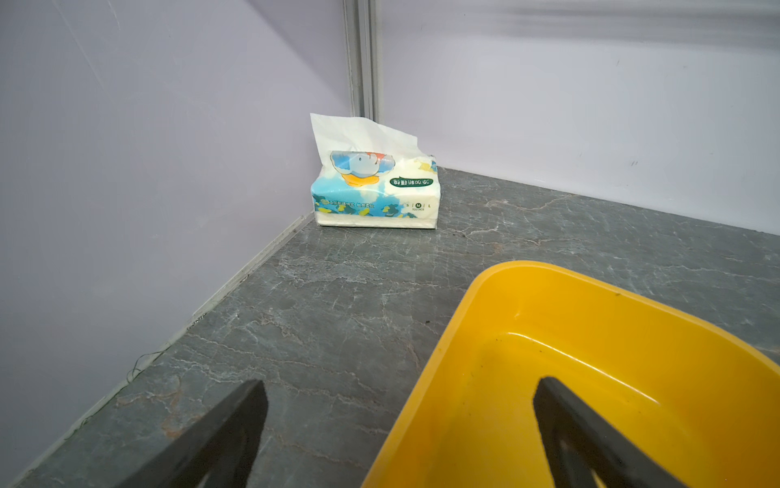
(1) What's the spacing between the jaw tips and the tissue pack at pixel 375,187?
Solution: 22.2 cm
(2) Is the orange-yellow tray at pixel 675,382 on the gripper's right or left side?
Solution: right
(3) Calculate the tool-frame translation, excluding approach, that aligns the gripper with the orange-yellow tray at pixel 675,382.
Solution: 17.2 cm right, 5.8 cm down
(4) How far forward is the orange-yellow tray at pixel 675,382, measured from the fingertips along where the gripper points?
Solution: 4.8 cm
